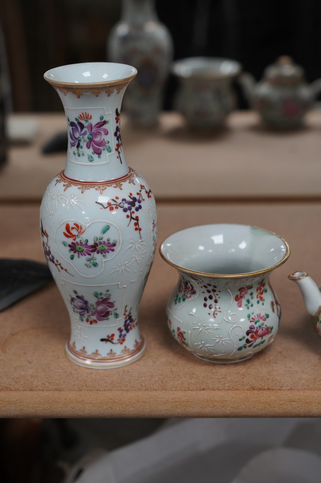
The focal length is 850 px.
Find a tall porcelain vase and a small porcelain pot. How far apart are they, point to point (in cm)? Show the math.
Tall porcelain vase: at (98, 220), depth ≈ 66.1 cm
Small porcelain pot: at (224, 289), depth ≈ 69.0 cm
Difference in the image plane ≈ 11.4 cm
Depth difference = 69.0 − 66.1 = 2.9 cm
Total distance = √(difference in the image plane² + depth difference²) = √(11.4² + 2.9²) = 11.8 cm
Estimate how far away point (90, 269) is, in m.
0.68
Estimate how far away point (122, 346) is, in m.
0.73
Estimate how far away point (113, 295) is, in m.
0.70
